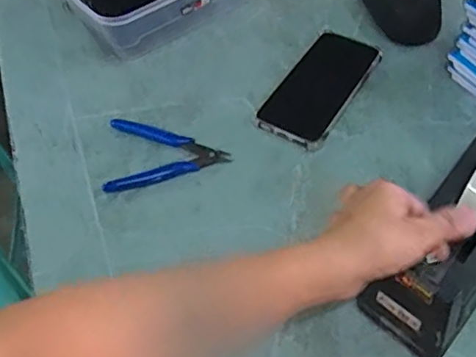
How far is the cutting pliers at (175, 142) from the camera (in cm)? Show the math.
Edge pixels: (102, 190), (230, 155)
Actual span across the view ≈ 13.3 cm
Apparent span = √((230 - 102)² + (190 - 155)²) = 133 px
Focal length ≈ 580 px
Distance = focal length × actual span / apparent span = 580 × 13.3 / 133 = 58.0 cm
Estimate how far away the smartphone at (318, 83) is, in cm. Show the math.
Edge pixels: (352, 38), (281, 136)
Actual span across the view ≈ 13.5 cm
Apparent span = √((352 - 281)² + (136 - 38)²) = 121 px
Distance = focal length × actual span / apparent span = 580 × 13.5 / 121 = 64.7 cm
